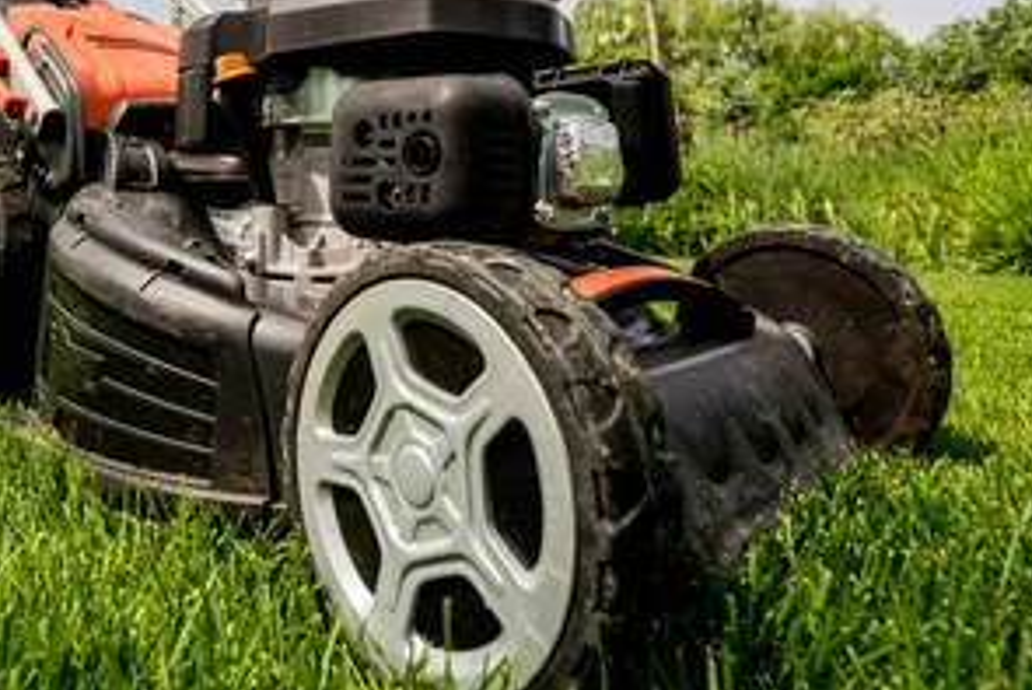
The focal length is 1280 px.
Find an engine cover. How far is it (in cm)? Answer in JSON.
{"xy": [435, 159], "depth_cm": 92.0}
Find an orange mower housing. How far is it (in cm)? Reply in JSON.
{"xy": [92, 54], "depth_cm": 158.0}
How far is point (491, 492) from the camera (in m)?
0.808
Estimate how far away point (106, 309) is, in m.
1.143
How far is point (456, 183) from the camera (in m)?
0.909
